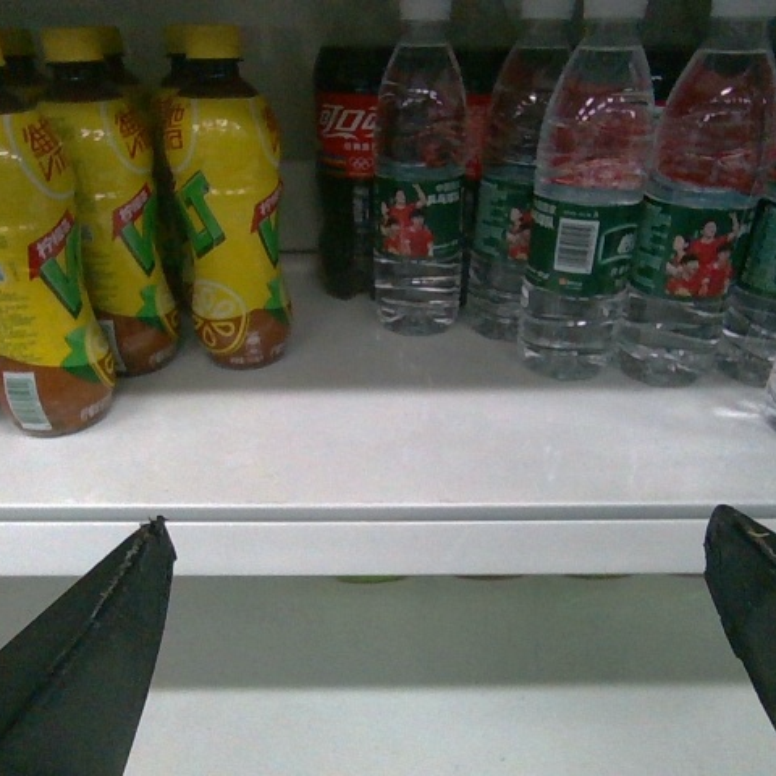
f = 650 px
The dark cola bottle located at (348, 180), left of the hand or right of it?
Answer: Left
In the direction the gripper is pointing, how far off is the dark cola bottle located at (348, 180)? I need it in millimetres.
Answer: 432 mm
